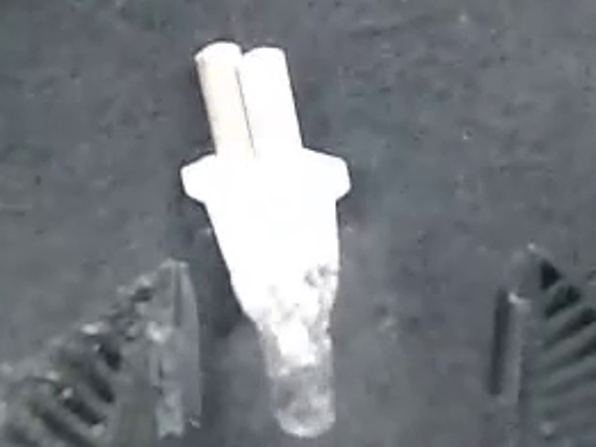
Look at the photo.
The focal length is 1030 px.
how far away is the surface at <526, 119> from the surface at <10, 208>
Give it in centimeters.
7.3
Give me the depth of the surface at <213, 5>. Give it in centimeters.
13.5
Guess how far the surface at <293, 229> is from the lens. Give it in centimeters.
13.6
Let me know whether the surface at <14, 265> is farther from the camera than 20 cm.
no
